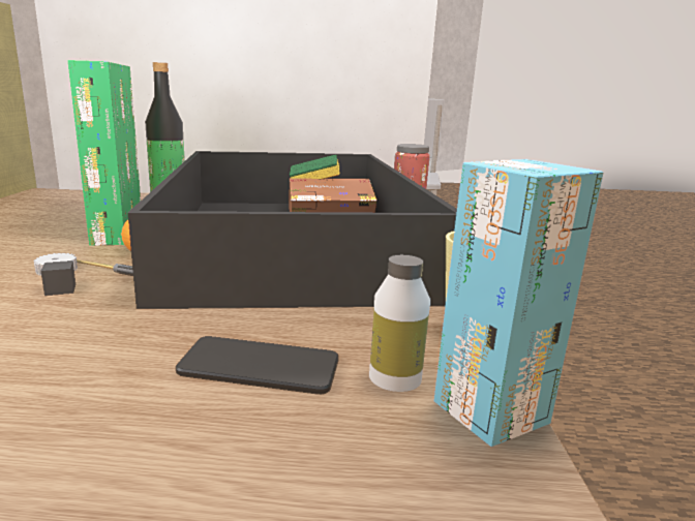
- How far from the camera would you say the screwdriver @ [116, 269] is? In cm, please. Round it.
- 70 centimetres
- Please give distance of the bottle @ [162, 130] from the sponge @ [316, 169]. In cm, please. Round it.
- 32 centimetres
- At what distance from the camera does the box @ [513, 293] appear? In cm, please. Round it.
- 37 centimetres
